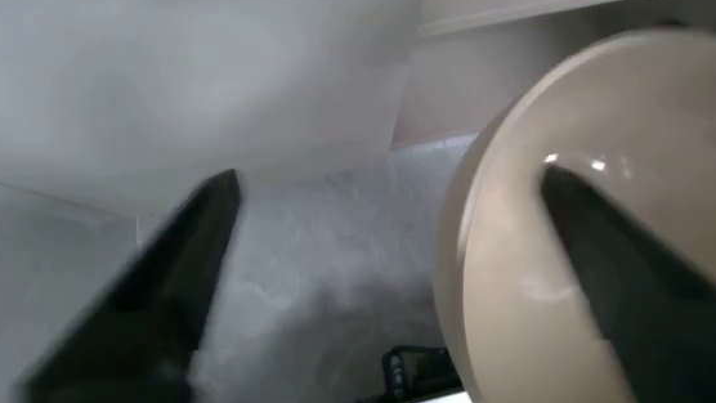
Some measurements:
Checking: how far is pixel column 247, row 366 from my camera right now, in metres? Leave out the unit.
0.679
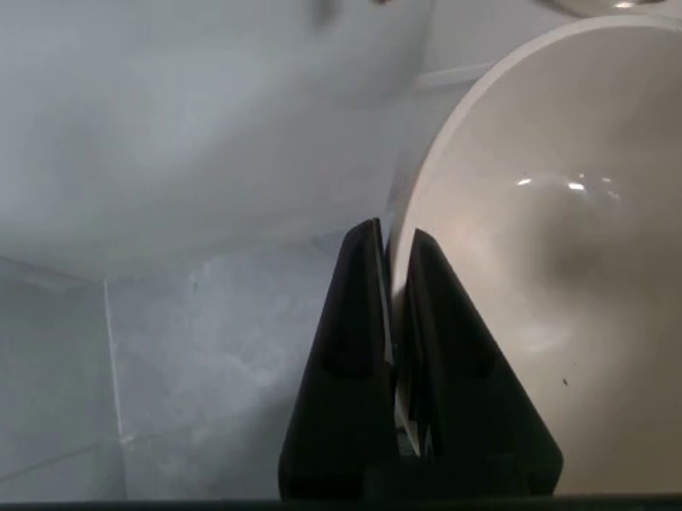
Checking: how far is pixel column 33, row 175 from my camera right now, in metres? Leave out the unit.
0.308
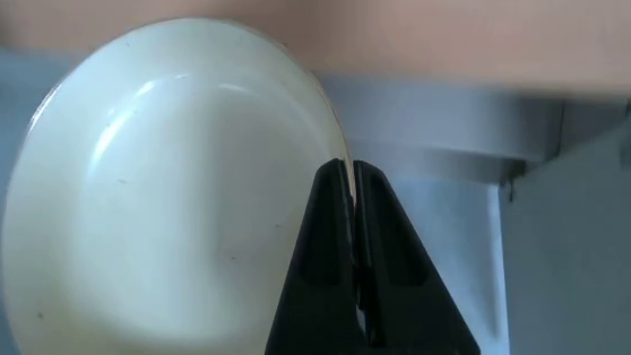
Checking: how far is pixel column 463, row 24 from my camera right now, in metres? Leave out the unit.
0.213
